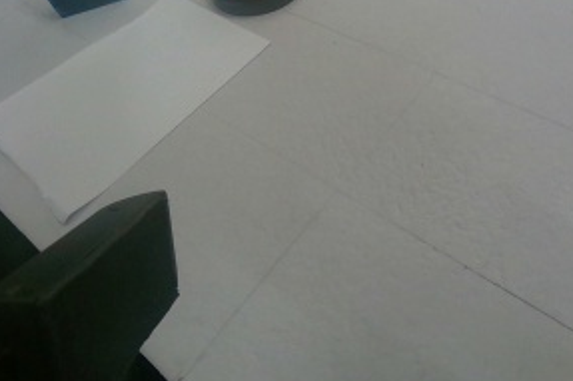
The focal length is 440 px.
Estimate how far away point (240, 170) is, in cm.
22.4
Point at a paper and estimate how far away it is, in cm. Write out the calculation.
Position in the image: (80, 124)
Endpoints: (24, 170), (205, 11)
Span in pixels = √((205 − 24)² + (170 − 11)²) = 241 px
Actual span ≈ 14.9 cm
Depth = focal length × actual span / span in pixels = 440 × 14.9 / 241 = 27.2 cm
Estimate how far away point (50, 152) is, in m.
0.243
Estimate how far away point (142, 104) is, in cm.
25.6
